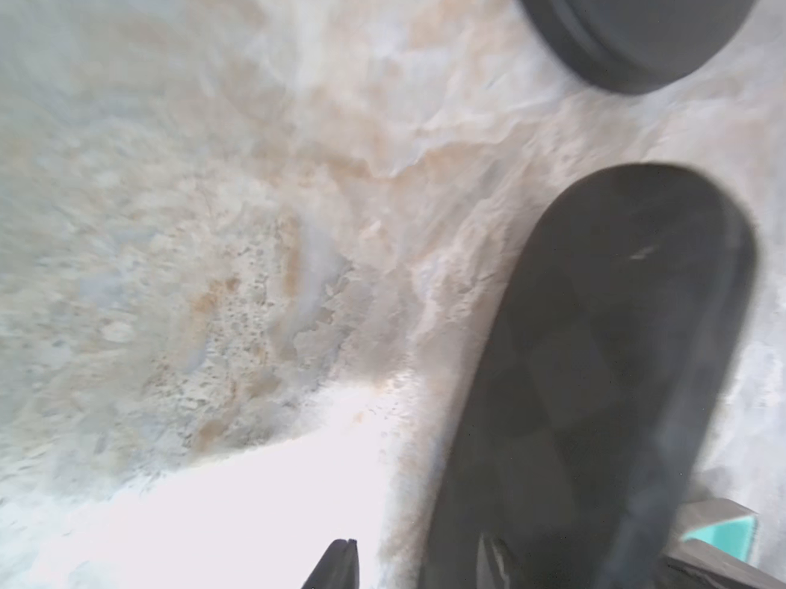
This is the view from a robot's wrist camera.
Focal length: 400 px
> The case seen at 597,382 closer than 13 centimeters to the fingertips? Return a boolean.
True
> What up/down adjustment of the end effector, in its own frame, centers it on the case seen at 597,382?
3.1 centimeters up
